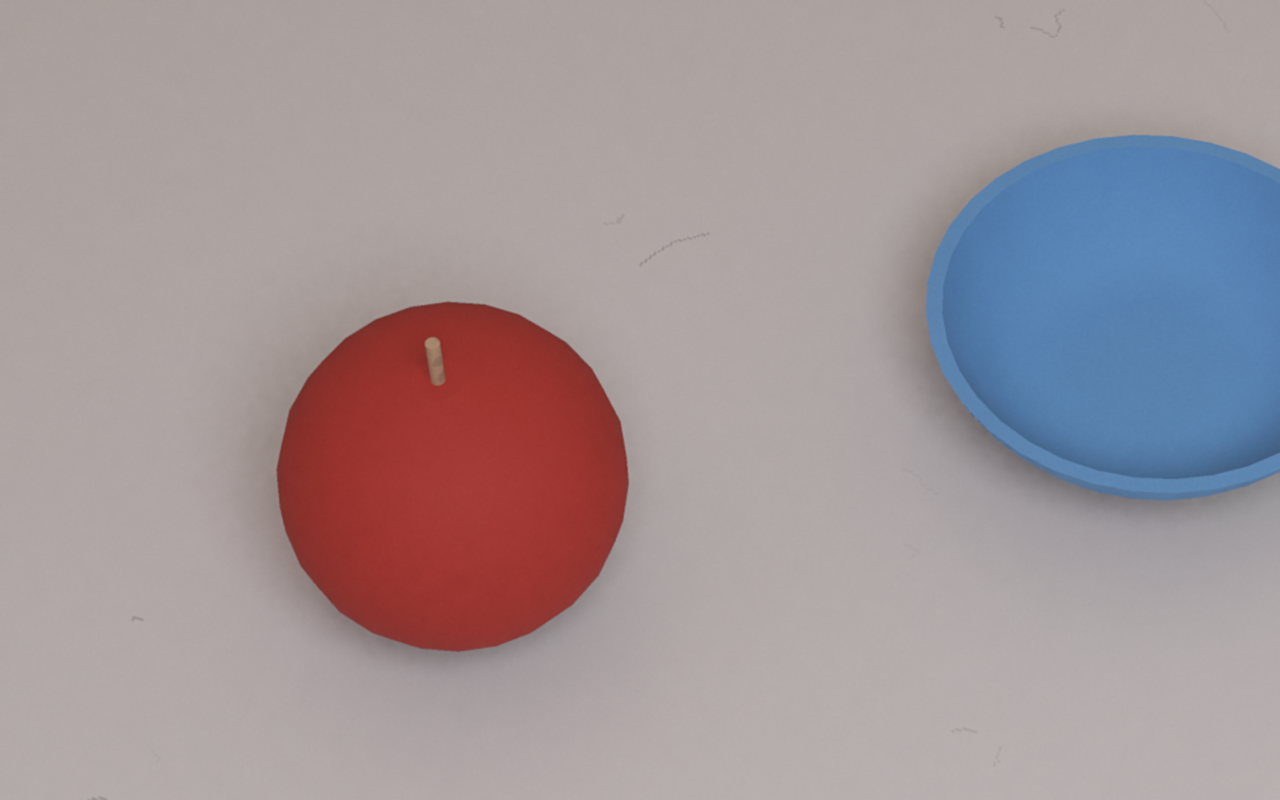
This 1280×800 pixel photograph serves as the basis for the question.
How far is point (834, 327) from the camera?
0.648 meters

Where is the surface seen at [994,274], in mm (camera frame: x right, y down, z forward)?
(67, -24, 639)

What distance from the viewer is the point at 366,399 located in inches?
22.58

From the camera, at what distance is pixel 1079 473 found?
597mm

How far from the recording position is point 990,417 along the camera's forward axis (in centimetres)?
60.5

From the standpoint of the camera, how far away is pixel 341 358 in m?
0.584

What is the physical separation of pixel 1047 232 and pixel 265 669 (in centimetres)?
17.0

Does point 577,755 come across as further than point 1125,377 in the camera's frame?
No

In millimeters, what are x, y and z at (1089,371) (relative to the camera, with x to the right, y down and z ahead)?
(85, -5, 634)

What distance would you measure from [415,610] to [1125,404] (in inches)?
5.67

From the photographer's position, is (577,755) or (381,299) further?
(381,299)

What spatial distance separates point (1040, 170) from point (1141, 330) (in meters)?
0.036

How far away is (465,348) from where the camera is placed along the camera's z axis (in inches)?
22.76

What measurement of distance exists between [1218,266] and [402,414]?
170mm

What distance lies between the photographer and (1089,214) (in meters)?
0.646

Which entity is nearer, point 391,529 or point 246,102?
point 391,529

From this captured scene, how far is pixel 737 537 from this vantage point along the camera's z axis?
62.0cm
